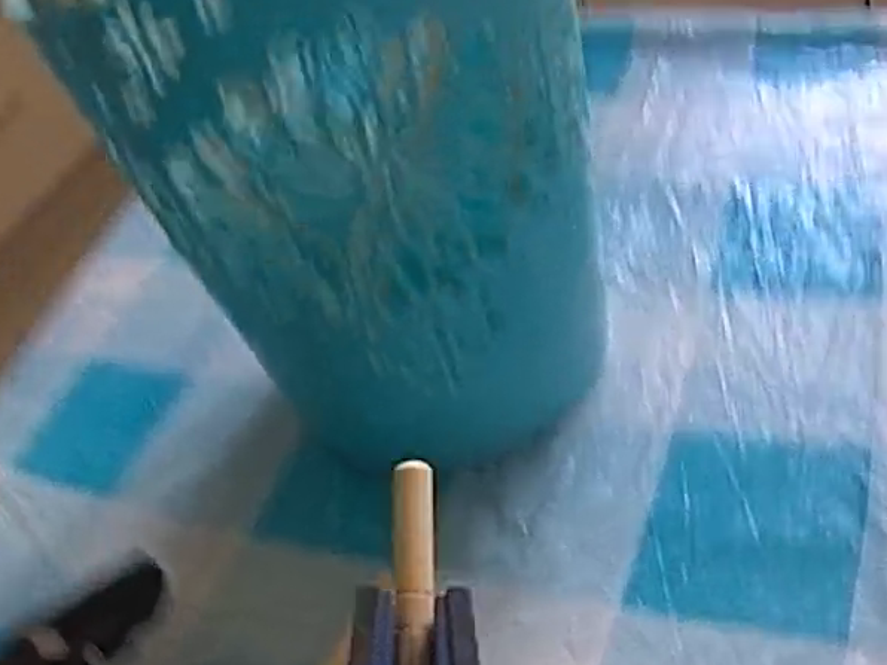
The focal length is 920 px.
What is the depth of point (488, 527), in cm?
23.6
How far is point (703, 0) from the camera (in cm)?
100.4
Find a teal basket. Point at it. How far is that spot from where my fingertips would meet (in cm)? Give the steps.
Where the fingertips would meet: at (422, 649), depth ≈ 12.9 cm
Teal basket: at (320, 40), depth ≈ 15.4 cm
Ahead = object depth - fingertip depth = 15.4 - 12.9 = 2.5 cm
Right of the fingertips ≈ -1.8 cm
Down from the fingertips ≈ -10.0 cm
Distance = √(ahead² + right² + down²) = √(2.5² + (-1.8)² + (-10.0)²) = 10.5 cm
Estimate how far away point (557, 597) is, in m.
0.215
